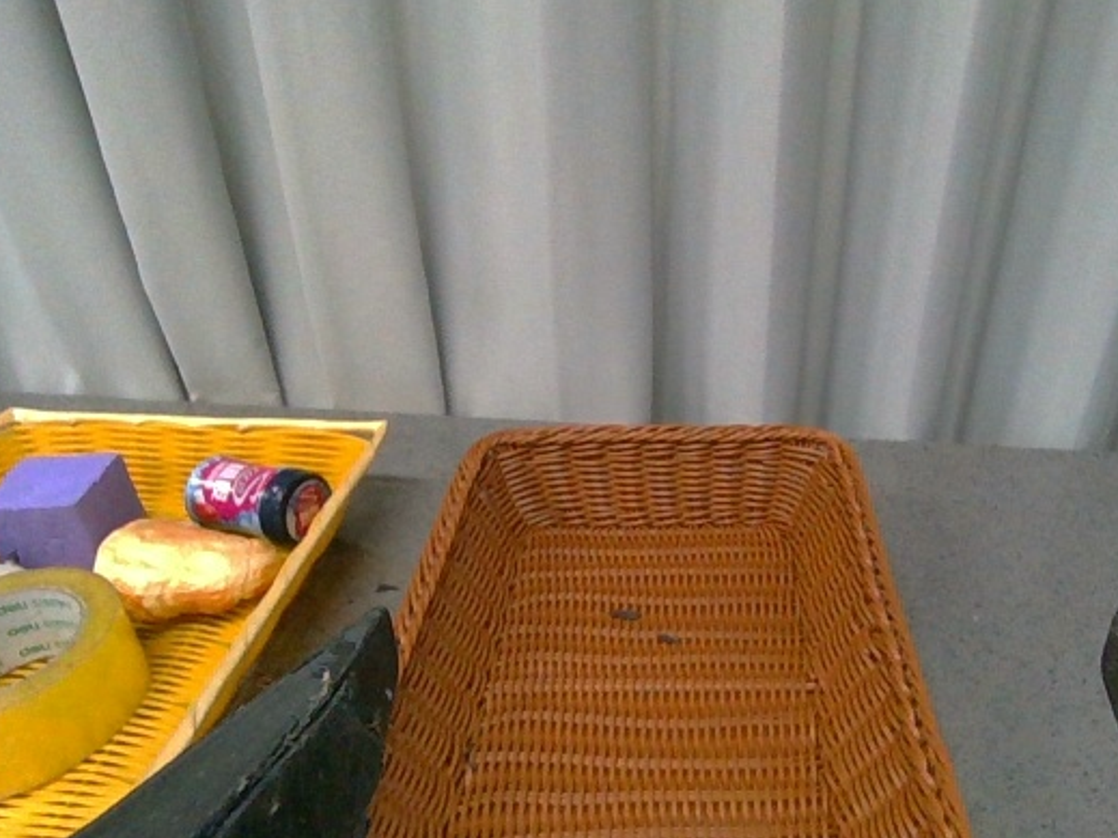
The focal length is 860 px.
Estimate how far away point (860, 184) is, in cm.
63.0
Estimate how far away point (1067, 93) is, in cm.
57.8
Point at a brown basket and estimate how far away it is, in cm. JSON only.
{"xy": [664, 733], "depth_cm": 41.5}
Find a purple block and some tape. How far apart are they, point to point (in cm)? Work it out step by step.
Purple block: pixel (54, 503), depth ≈ 49.2 cm
Tape: pixel (42, 722), depth ≈ 38.7 cm
Gap across the image ≈ 11.5 cm
Depth gap = 49.2 - 38.7 = 10.5 cm
Distance = √(gap across the image² + depth gap²) = √(11.5² + 10.5²) = 15.6 cm
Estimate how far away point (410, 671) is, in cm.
38.4
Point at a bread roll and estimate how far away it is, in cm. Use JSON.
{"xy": [175, 567], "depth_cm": 46.9}
